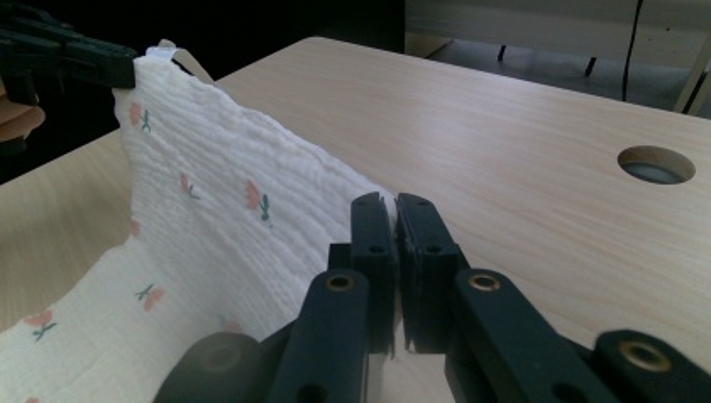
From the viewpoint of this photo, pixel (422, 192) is 310 millimeters away.
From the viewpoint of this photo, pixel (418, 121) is 393 millimeters away.
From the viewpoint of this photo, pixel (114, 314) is 264 millimeters away.
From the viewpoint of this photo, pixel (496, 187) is 299 millimeters away.
